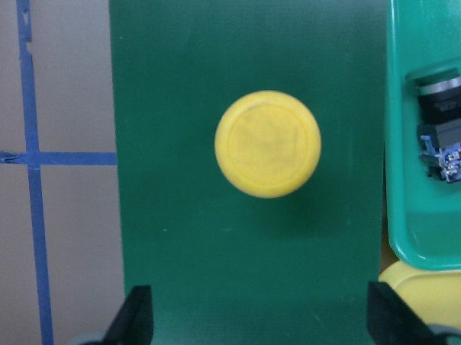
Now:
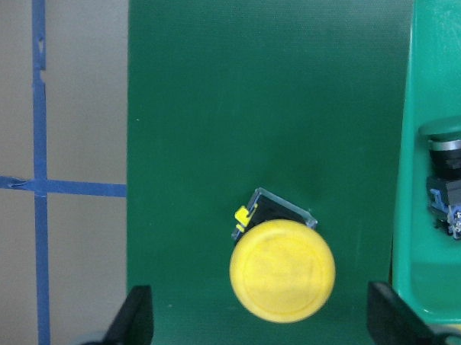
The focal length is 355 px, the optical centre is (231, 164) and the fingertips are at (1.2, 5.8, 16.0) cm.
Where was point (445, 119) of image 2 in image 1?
[432, 64]
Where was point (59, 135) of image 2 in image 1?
[48, 107]
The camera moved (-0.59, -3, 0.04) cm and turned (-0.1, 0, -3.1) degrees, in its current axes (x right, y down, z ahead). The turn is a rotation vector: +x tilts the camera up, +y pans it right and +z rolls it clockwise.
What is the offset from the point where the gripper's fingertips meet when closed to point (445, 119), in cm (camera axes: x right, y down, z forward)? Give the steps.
Match in image 1: (432, 64)
Lens distortion: small
With the camera's turn undone = (432, 64) rotated by (0.1, 0, 3.1) degrees = (437, 74)
Disparity in y = 74 − 119 = -45 px
Pixels from centre = 74 − 164 = -90 px
Depth = (focal length × move down − pixels from centre × move ahead) / disparity = (355 × (-3) − (-90) × 0.04) / (-45) = (-1065 − (-3.6)) / (-45) = -1061.4 / (-45) = 23.6 cm
Right of the camera = (x − centre x) × depth / focal length = (445 − 231) × 23.6 / 355 = 14.2 cm
Down from the camera = (y − centre y) × depth / focal length = (119 − 164) × 23.6 / 355 = -3.0 cm
Offset = (right, down, depth) − fingertips = (14.2, -3.0, 23.6) − (1.2, 5.8, 16.0) = (13.0, -8.8, 7.6) cm
Between the fingers? no
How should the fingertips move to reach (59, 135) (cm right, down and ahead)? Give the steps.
Match in image 1: (48, 107)
Lens distortion: small
With the camera's turn undone = (48, 107) rotated by (0.1, 0, 3.1) degrees = (51, 97)
Disparity in y = 97 − 135 = -38 px
Pixels from centre = 97 − 164 = -67 px
Depth = (focal length × move down − pixels from centre × move ahead) / disparity = (355 × (-3) − (-67) × 0.04) / (-38) = (-1065 − (-2.68)) / (-38) = -1062.32 / (-38) = 28.0 cm
Right of the camera = (x − centre x) × depth / focal length = (59 − 231) × 28.0 / 355 = -13.6 cm
Down from the camera = (y − centre y) × depth / focal length = (135 − 164) × 28.0 / 355 = -2.3 cm
Offset = (right, down, depth) − fingertips = (-13.6, -2.3, 28.0) − (1.2, 5.8, 16.0) = (-14.8, -8.1, 12.0) cm
Between the fingers? no
